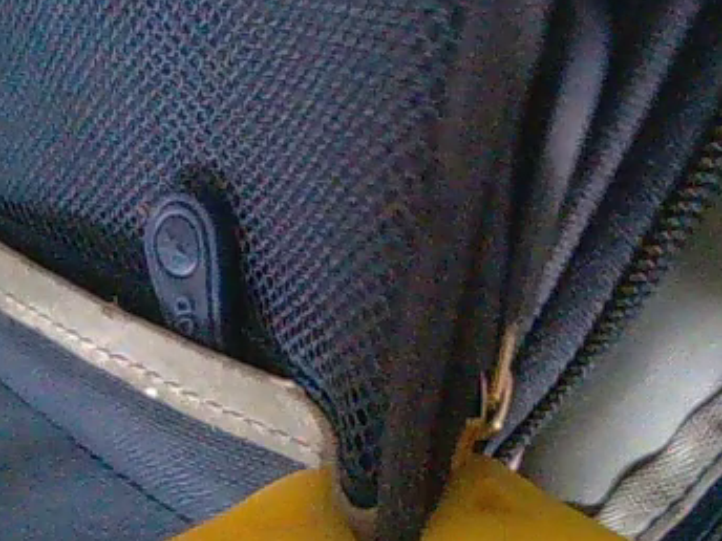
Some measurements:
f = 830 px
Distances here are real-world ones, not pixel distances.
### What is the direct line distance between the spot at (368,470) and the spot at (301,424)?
roughly 11 millimeters

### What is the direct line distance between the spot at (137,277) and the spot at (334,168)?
roughly 41 millimeters

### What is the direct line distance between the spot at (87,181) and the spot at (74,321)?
roughly 21 millimeters

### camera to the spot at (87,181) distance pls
roughly 119 millimeters

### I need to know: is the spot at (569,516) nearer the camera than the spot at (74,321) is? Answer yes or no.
yes

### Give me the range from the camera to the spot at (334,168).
roughly 87 millimeters

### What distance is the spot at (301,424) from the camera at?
roughly 94 millimeters

